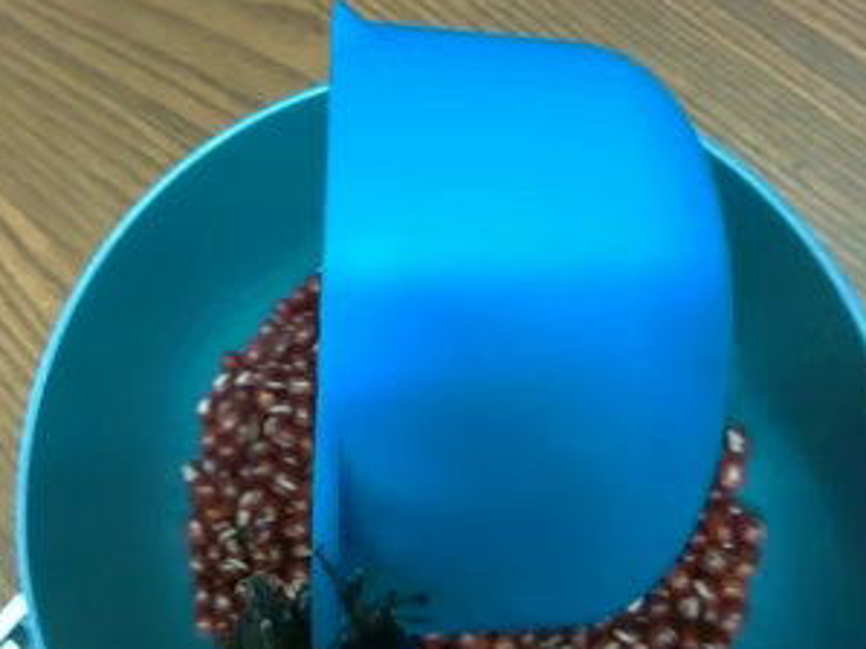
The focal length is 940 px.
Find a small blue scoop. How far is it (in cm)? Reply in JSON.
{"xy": [528, 268], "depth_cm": 9.8}
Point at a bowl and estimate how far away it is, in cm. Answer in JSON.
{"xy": [212, 250], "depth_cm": 22.4}
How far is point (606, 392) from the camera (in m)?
0.10
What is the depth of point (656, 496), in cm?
10.4
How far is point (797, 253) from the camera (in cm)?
17.4
